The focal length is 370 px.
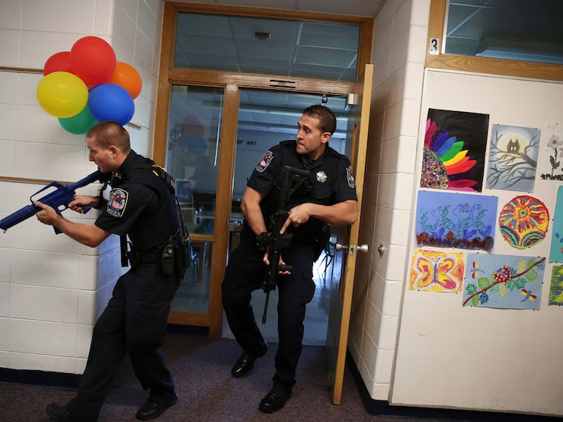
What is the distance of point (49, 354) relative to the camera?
1994 mm

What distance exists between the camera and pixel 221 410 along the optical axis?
195 cm

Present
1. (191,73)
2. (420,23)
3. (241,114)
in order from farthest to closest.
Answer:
1. (241,114)
2. (191,73)
3. (420,23)

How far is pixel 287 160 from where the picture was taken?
2.11 m

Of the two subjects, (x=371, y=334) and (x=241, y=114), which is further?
(x=241, y=114)

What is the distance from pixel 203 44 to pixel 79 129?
136cm

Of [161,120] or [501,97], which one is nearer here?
[501,97]

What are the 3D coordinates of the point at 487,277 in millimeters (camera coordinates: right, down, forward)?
(1083, 351, 1993)

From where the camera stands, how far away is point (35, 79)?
75.8 inches

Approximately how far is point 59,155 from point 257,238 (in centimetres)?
113

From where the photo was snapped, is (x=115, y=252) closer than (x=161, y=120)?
Yes

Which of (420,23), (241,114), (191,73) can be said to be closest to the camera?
(420,23)

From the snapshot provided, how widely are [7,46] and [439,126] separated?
2.30 metres

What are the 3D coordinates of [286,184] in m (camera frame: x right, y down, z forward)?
(0.02, -0.13, 1.90)

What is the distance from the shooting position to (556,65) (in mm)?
1954

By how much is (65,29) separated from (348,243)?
6.19 ft

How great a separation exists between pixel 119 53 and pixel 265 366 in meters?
2.09

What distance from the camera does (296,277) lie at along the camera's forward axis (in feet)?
6.72

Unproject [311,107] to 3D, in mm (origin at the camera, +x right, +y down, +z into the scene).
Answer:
(162, -568, 2055)

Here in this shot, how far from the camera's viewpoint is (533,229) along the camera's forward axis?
1.99 meters

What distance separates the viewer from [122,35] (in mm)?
2021

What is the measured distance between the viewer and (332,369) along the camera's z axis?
2.27 meters

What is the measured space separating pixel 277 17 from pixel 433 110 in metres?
1.47
